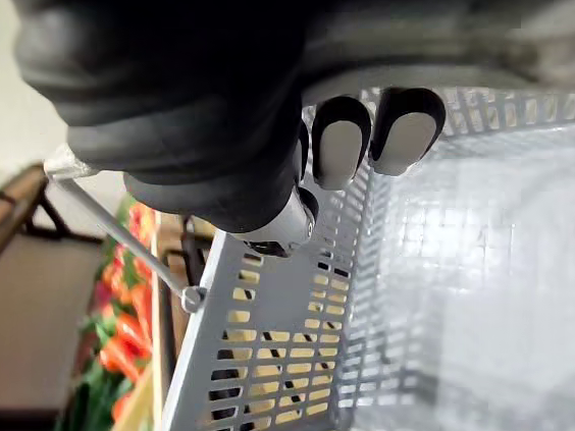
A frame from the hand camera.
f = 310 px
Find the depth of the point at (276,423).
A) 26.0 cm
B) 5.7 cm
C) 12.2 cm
A
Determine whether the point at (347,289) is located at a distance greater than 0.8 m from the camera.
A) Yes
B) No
B
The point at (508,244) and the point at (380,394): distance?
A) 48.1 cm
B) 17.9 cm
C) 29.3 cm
B
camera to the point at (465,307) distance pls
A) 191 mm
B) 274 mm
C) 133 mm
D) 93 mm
B
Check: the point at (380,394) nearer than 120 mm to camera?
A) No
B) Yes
A
